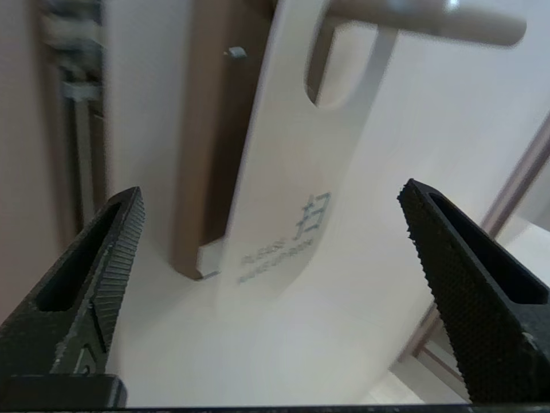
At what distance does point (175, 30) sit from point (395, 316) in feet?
2.52

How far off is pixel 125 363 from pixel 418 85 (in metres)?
0.31

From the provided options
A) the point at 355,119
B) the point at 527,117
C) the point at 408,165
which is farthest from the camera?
the point at 527,117

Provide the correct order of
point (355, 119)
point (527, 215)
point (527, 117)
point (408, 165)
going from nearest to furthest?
point (355, 119) → point (408, 165) → point (527, 117) → point (527, 215)

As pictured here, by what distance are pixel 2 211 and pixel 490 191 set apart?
33.83 inches

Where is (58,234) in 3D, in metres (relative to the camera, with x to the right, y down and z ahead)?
(-0.110, 0.015, 0.180)

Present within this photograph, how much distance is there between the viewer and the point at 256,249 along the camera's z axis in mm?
177

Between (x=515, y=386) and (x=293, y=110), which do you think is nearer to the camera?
(x=515, y=386)

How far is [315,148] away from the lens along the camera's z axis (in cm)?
17.3

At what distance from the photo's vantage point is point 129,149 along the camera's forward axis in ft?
0.54

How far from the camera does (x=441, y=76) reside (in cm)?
34.8

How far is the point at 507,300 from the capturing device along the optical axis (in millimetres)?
83

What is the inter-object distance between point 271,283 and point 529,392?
0.470 feet

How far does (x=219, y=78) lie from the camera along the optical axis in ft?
0.50

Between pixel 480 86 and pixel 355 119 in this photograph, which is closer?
pixel 355 119

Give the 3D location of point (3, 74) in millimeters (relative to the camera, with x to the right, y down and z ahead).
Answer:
(-102, -50, 130)

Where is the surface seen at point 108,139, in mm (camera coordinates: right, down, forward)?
(-73, -29, 157)

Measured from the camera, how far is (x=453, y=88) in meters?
0.38

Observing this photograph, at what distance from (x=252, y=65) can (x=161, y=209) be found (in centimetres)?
8.6

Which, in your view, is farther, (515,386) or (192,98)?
(192,98)

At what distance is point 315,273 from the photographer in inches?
14.82

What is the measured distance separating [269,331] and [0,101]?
0.31 metres

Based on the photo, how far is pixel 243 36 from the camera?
0.15 meters
